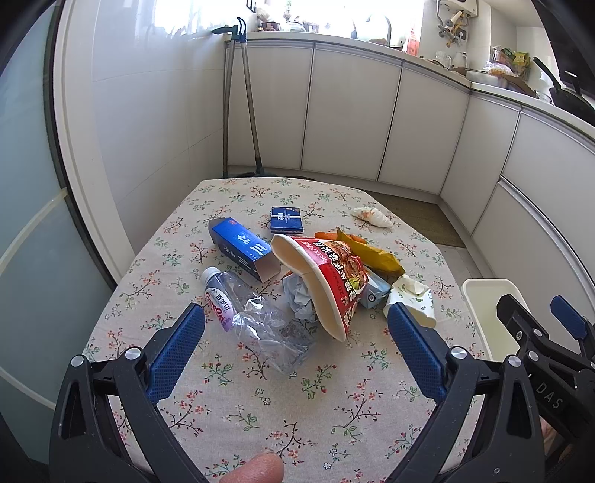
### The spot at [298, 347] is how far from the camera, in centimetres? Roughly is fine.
23 cm

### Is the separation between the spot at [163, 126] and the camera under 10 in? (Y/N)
N

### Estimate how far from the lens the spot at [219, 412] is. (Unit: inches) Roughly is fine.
8 in

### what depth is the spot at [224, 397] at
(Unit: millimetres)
207 mm

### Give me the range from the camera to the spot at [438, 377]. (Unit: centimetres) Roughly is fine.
6 cm

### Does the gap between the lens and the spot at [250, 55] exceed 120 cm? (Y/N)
N

